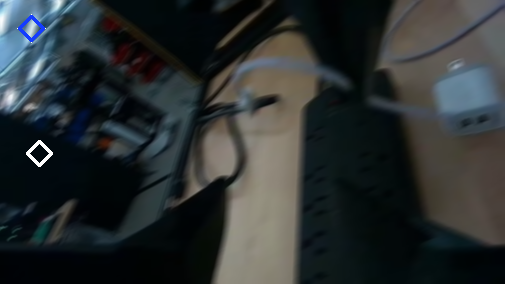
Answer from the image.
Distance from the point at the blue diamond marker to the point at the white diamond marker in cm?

Somewhere around 295.0 cm.

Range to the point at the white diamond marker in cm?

It's roughly 240.7 cm from the lens.

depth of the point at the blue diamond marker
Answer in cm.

Looks like 404.7 cm.

